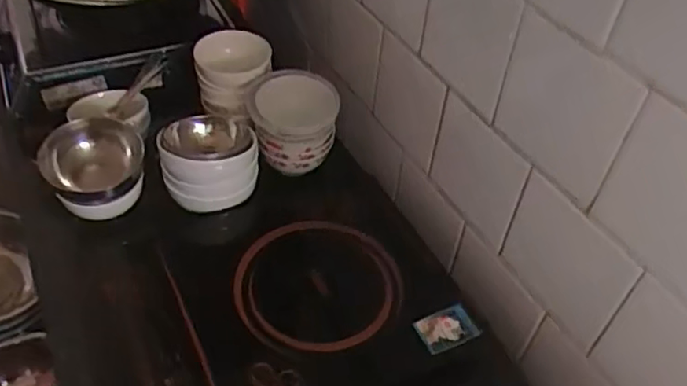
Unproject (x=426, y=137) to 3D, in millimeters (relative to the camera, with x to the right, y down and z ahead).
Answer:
(115, -76, 862)

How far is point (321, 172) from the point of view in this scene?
885 millimetres

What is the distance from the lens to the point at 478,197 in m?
0.880

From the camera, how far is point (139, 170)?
814 millimetres

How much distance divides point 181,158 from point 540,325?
1.550ft

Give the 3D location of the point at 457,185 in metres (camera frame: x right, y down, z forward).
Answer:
(0.160, -0.011, 0.879)

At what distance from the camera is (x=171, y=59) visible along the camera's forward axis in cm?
98.6

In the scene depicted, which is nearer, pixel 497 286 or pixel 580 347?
pixel 580 347

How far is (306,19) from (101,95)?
0.472 meters

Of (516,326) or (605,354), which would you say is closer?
(605,354)

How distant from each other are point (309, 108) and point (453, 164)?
213 mm

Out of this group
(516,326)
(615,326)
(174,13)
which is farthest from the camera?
(174,13)

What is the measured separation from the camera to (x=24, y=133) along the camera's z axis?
92.0cm

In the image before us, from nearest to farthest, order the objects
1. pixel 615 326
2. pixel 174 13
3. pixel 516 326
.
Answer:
1. pixel 615 326
2. pixel 516 326
3. pixel 174 13

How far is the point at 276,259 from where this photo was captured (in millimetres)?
752

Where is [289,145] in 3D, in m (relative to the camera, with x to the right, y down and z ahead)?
(-0.075, -0.065, 0.855)

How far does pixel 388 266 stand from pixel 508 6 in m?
0.333

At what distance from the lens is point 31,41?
115.2cm

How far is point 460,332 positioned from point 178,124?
0.447m

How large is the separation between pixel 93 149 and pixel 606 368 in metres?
0.676

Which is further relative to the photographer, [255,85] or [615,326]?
[255,85]

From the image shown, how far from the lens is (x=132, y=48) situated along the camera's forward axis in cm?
97.4

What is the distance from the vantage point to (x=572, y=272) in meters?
0.669
